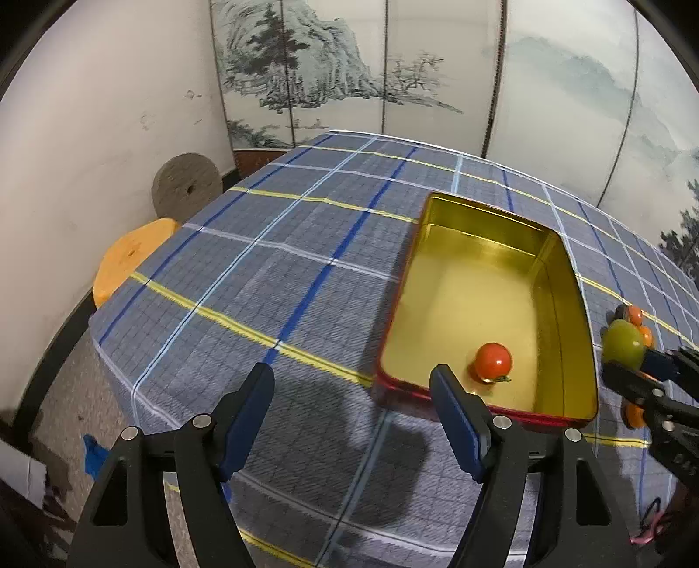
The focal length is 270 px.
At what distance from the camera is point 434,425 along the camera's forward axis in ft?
0.567

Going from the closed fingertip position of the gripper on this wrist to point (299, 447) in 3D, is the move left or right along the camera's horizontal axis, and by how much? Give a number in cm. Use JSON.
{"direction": "left", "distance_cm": 3.5}

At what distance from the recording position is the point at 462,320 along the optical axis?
23.0 cm

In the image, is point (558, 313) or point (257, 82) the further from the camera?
point (257, 82)

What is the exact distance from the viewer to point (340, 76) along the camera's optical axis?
90.3cm

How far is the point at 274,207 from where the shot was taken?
357mm

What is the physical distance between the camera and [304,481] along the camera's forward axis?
145 millimetres

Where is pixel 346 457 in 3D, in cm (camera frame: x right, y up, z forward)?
(-0.2, -11.0, 15.9)

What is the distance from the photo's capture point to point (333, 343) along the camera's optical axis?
0.220 m

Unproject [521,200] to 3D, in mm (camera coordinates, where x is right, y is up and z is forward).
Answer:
(312, 173, 394)

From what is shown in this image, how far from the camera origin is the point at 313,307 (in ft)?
0.798

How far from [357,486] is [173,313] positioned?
0.238 metres

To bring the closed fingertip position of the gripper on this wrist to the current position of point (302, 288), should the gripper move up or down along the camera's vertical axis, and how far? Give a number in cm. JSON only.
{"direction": "up", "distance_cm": 4.2}

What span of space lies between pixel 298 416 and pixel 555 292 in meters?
0.294

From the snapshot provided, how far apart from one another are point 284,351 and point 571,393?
0.253 meters

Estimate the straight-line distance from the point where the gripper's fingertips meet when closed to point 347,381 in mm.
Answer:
74

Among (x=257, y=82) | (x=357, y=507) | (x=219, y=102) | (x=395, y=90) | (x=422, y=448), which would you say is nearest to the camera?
(x=357, y=507)

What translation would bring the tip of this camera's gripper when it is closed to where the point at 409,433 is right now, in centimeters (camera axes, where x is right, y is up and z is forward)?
(4.2, -6.3, 4.0)

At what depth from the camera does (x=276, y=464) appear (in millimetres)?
152

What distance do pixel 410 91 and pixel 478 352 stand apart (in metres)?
1.063

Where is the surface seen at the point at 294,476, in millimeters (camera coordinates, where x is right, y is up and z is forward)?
(-37, -121, 147)

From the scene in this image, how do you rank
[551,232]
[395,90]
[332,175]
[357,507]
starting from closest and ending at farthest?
[357,507] → [551,232] → [332,175] → [395,90]

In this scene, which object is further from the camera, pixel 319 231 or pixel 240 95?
pixel 240 95

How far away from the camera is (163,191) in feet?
3.615

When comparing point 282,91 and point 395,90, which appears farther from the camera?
point 282,91

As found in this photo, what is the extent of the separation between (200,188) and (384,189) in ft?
4.550

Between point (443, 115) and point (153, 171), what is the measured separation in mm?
1436
